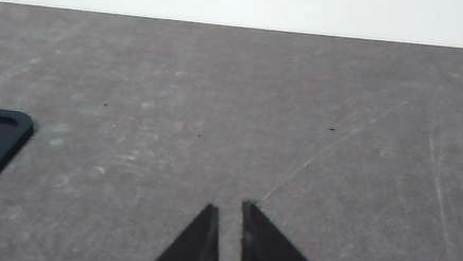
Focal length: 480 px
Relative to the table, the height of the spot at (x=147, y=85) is 0cm.
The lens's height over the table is 23cm.
